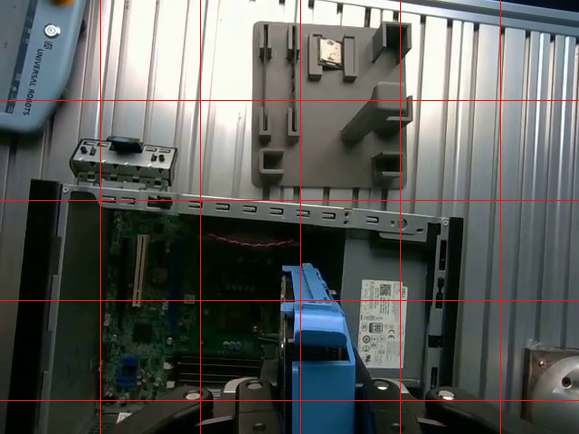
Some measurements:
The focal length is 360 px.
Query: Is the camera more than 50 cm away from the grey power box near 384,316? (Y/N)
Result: N
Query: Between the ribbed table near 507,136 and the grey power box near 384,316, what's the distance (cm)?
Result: 36.2 cm
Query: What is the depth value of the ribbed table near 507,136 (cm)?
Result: 50.8 cm from the camera.
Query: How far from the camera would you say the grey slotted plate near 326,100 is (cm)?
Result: 47.2 cm.
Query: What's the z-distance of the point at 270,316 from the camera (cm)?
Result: Close to 44.4 cm.
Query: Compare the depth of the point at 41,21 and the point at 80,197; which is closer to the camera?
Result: The point at 80,197 is nearer the lens.
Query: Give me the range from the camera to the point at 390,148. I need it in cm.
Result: 48.0 cm from the camera.
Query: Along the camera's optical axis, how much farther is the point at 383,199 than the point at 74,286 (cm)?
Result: Just about 16.4 cm.
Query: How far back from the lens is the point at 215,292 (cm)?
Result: 44.1 cm or so.
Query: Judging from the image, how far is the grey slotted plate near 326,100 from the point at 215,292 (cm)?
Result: 28.5 cm or so.
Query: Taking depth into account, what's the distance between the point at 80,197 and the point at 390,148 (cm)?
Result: About 36.9 cm apart.
